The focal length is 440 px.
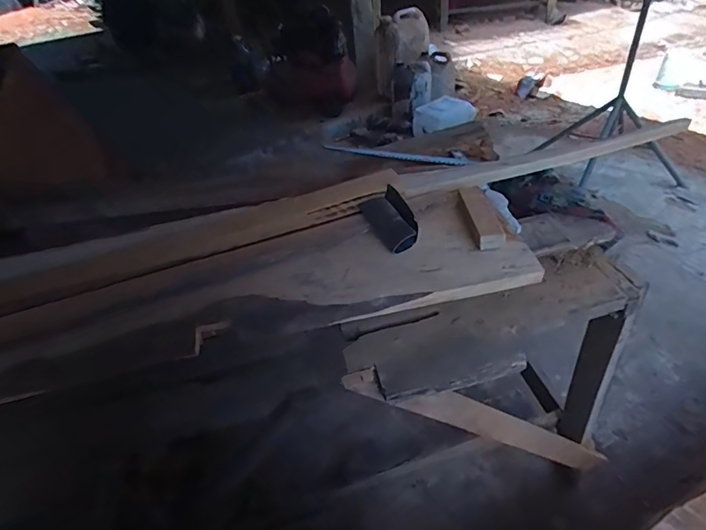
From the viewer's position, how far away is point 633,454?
108.7 centimetres

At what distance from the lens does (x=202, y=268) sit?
2.080ft

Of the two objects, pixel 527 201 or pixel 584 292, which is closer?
pixel 584 292

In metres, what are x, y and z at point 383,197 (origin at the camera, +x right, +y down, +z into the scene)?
(0.045, -0.101, 0.665)

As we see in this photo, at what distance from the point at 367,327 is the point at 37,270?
1.638 ft

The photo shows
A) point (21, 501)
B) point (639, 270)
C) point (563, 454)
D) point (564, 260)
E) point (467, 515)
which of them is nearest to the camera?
point (21, 501)

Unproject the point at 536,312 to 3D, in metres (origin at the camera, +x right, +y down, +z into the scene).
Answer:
(0.261, 0.068, 0.631)

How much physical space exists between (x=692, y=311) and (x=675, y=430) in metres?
0.52

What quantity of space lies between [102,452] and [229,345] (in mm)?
226

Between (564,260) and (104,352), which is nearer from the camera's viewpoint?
(104,352)

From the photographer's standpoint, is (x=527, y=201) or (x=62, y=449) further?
(x=527, y=201)

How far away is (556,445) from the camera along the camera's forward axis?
0.89 metres

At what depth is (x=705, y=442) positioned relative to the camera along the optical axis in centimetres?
102.9

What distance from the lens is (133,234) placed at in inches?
27.79

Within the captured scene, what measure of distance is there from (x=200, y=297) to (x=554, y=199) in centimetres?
56.7

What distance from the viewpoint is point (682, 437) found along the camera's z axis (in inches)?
41.93

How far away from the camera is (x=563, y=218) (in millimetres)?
689

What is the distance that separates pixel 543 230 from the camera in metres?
0.66

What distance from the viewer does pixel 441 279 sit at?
0.56 metres

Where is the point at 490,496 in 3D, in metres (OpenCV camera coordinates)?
(0.330, 0.554, 1.065)

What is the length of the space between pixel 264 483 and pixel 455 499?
1.641 ft

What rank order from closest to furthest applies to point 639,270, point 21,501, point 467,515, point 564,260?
point 21,501, point 564,260, point 467,515, point 639,270

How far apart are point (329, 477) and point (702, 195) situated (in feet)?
6.63
